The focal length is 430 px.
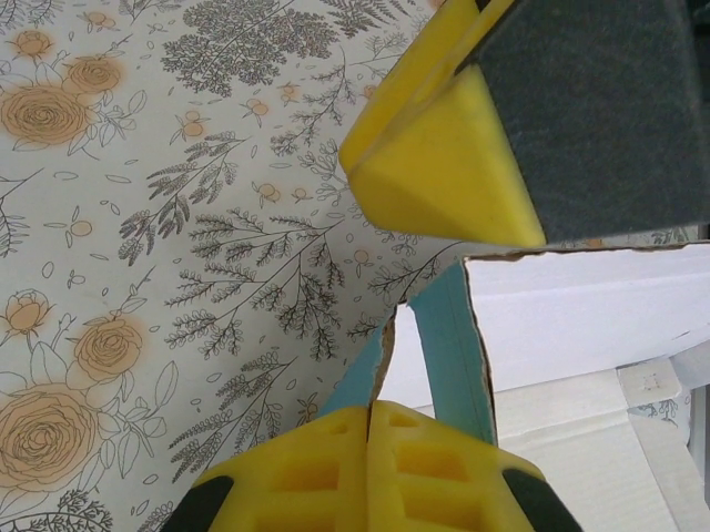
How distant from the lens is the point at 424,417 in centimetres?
8.2

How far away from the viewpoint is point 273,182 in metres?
0.27

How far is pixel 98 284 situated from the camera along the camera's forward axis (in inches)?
8.12

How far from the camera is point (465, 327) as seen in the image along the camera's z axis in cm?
8.2

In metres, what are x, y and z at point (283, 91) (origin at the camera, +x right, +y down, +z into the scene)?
(-0.053, -0.123, 0.303)

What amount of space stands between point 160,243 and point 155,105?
97mm

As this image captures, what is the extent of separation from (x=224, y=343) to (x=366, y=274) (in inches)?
3.51

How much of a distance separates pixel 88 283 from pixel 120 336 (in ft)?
0.10

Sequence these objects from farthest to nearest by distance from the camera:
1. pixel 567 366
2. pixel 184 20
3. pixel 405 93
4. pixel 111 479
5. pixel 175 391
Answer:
1. pixel 184 20
2. pixel 567 366
3. pixel 175 391
4. pixel 111 479
5. pixel 405 93

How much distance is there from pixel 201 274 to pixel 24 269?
3.07 inches

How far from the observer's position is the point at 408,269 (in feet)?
0.87

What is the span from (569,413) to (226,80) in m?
0.30

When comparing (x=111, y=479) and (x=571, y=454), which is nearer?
(x=111, y=479)

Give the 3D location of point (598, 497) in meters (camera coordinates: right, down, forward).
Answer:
(0.131, 0.126, 0.234)

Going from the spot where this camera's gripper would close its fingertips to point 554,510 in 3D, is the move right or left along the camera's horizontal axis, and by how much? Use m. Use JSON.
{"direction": "right", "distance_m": 0.023}

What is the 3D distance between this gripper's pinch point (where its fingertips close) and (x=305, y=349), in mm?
133

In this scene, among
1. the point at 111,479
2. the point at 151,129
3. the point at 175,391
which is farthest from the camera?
the point at 151,129

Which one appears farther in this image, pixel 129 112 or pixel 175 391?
pixel 129 112

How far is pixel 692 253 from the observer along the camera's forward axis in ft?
0.49

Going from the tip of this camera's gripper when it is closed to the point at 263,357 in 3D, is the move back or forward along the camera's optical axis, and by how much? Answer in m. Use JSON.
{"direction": "forward", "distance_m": 0.121}

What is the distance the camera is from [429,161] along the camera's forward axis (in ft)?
0.26

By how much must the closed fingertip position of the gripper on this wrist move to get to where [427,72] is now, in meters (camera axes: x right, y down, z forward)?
(0.018, -0.090, 0.029)

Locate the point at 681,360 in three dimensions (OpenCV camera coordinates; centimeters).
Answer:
(21.2, 6.2, 28.1)

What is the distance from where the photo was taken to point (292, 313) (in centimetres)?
23.0

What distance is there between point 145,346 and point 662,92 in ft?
0.69

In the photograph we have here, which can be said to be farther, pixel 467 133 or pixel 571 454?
pixel 571 454

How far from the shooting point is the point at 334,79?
1.065ft
